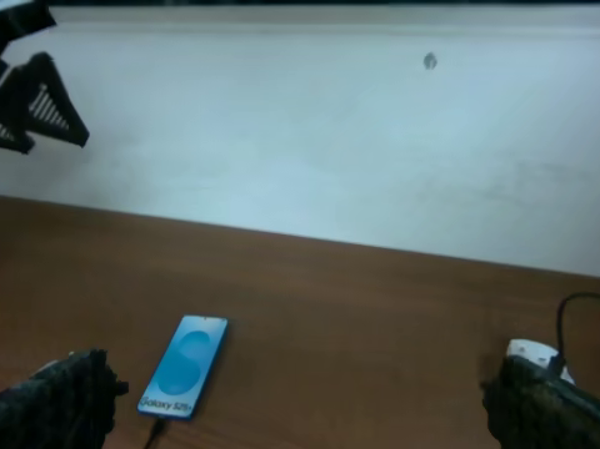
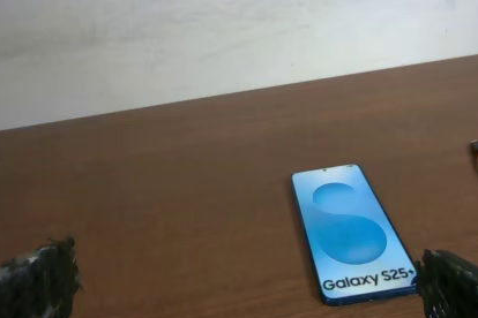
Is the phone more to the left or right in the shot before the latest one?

left

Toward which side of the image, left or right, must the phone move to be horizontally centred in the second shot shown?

left

